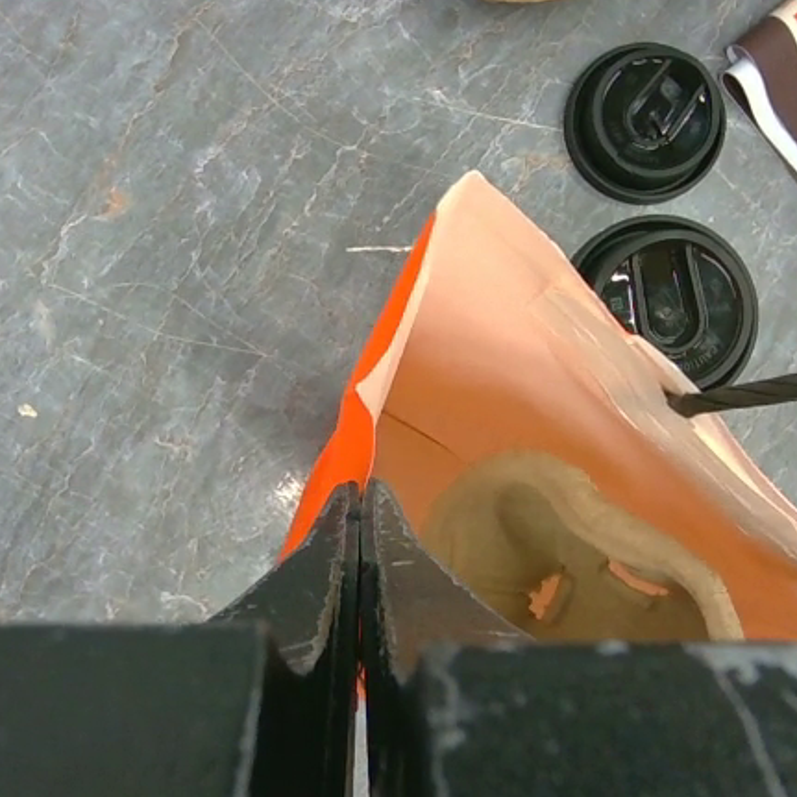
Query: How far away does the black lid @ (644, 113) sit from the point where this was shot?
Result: 393 mm
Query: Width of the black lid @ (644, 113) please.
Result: 85 mm
